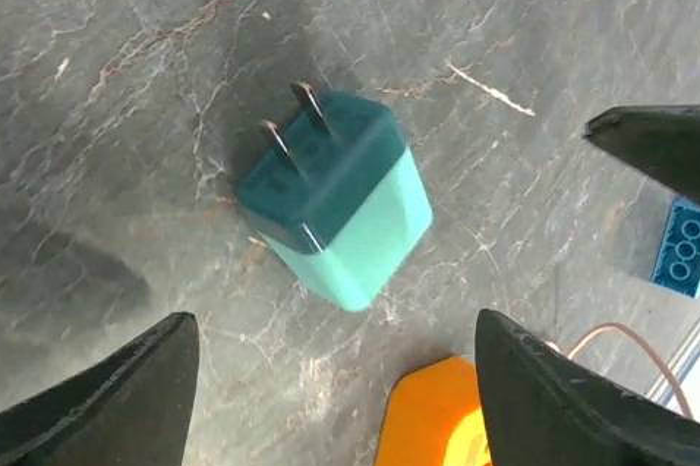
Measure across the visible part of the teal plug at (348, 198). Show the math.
Actual size ≈ 4.7 cm
Edges: (273, 144), (413, 245)
Size in the image = √((413 − 273)² + (245 − 144)²) = 173 px
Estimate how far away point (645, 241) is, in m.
0.42
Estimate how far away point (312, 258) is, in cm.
15.4
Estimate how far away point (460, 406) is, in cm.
23.8
